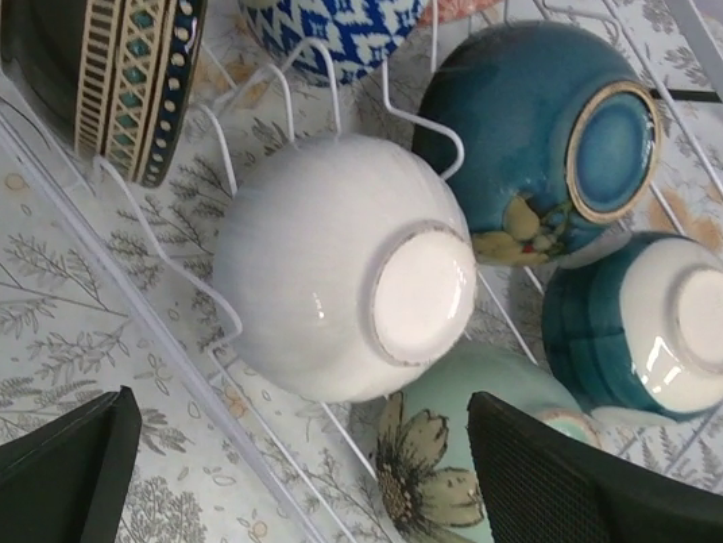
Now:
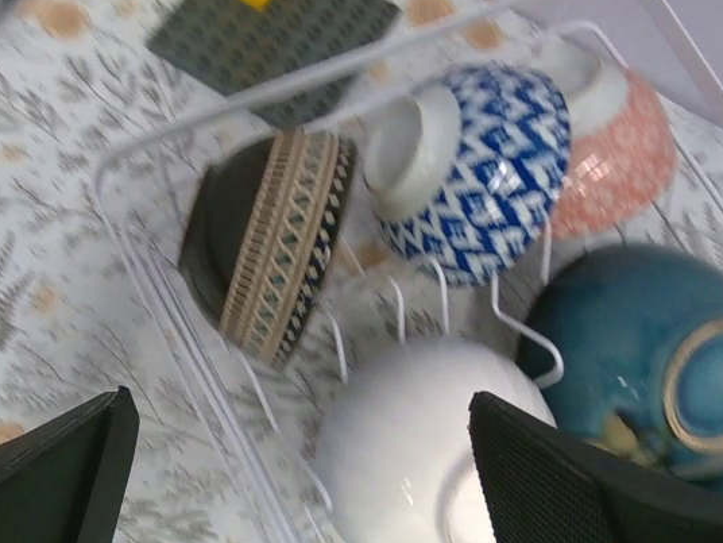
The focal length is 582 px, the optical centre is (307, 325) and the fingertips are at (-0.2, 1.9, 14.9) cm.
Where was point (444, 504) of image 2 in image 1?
[367, 298]
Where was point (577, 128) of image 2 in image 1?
out of view
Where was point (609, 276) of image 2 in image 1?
[499, 55]
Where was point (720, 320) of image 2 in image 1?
[610, 85]
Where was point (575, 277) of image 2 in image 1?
[464, 63]
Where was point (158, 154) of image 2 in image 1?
out of view
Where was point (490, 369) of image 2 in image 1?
[397, 156]
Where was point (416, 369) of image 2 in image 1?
[317, 164]
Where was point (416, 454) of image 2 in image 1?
[332, 254]
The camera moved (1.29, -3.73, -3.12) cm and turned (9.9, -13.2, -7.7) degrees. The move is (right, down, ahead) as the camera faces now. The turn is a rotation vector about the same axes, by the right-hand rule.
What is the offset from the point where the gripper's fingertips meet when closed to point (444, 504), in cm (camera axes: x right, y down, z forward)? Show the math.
In image 1: (367, 298)
Lens distortion: small
With the camera's turn undone = (367, 298) rotated by (-9.9, 13.2, 7.7) degrees = (506, 419)
Disparity in y = 419 - 504 = -85 px
Pixels from centre = 419 - 325 = 94 px
Depth = (focal length * move down - pixels from centre * move ahead) / disparity = (582 * (-3.73) - 94 * (-3.12)) / (-85) = (-2170.86 - (-293.28)) / (-85) = -1877.58 / (-85) = 22.1 cm
Right of the camera = (x - centre x) * depth / focal length = (444 - 307) * 22.1 / 582 = 5.2 cm
Down from the camera = (y - centre y) * depth / focal length = (504 - 325) * 22.1 / 582 = 6.8 cm
Offset = (right, down, depth) - fingertips = (5.2, 6.8, 22.1) - (-0.2, 1.9, 14.9) = (5.4, 4.9, 7.2) cm
Between the fingers? no
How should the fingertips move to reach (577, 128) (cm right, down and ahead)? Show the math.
In image 1: out of view, so can't triangulate
Depth ~ 27.9 cm
Right of the camera ~ 13.1 cm
Down from the camera ~ -9.5 cm
Offset = (right, down, depth) - fingertips = (13.1, -9.5, 27.9) - (-0.2, 1.9, 14.9) = (13.3, -11.4, 13.0) cm
Between the fingers? no
